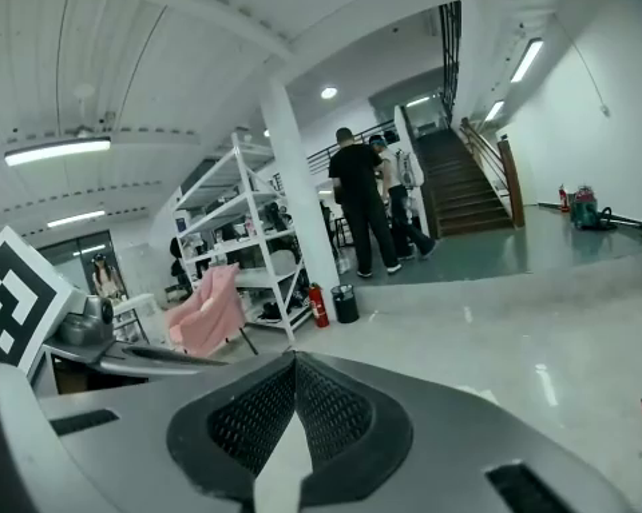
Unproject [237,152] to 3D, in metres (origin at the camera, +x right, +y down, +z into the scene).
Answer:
(-0.702, -0.898, 1.533)

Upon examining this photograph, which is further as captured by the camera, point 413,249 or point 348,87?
point 348,87

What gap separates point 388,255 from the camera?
205.4 centimetres

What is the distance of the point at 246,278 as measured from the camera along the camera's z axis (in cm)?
206.6

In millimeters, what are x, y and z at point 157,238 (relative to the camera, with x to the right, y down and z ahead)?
(-4571, -520, 4609)

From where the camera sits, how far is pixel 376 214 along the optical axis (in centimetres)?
197.3

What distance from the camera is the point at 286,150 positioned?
1825 mm

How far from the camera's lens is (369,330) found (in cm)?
169.9

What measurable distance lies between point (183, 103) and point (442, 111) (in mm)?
7702

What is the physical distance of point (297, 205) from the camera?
1.914m

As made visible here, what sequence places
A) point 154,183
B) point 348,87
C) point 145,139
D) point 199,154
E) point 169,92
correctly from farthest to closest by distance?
point 348,87 → point 154,183 → point 199,154 → point 145,139 → point 169,92

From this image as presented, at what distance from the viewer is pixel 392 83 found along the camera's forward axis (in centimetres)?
548.4

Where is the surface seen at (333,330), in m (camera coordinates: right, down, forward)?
(0.127, 0.698, 1.845)

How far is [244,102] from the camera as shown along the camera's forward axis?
6.187ft

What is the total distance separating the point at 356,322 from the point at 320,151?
7256mm

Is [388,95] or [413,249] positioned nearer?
[413,249]

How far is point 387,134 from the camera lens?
6.803m

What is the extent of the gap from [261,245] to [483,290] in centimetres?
186.0

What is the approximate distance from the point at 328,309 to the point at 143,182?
427.0 centimetres

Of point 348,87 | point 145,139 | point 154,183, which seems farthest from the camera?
point 348,87

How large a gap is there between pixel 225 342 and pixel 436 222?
351.5cm

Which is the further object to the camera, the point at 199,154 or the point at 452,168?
the point at 452,168

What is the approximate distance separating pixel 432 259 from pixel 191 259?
3.021m
